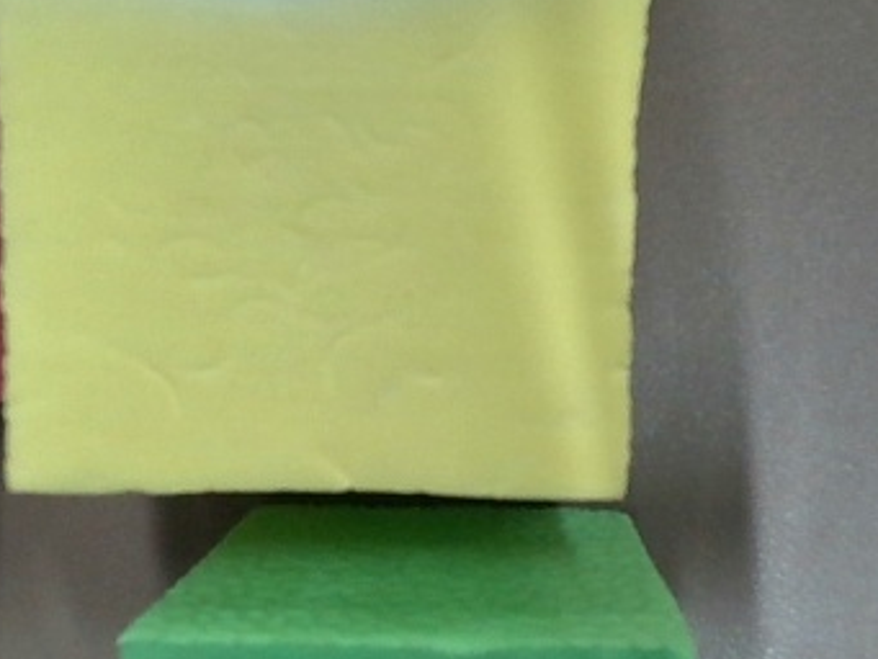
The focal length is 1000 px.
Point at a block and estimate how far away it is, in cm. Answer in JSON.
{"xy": [315, 171], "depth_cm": 9.5}
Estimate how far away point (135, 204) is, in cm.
9.5
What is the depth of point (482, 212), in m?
0.096
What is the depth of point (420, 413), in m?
0.097
